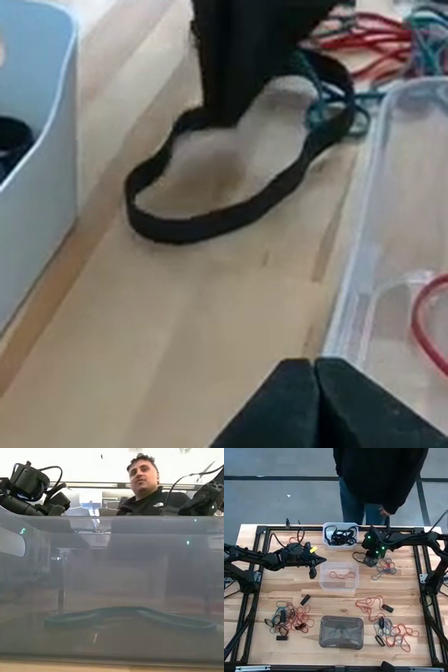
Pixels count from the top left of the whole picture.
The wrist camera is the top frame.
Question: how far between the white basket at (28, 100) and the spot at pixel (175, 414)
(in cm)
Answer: 14

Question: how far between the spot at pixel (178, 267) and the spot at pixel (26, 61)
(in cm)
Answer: 10

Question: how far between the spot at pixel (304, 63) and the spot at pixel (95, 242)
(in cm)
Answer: 16

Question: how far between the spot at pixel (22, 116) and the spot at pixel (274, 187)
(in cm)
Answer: 11

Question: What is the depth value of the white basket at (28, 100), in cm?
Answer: 29

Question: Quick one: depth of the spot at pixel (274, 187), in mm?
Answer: 319

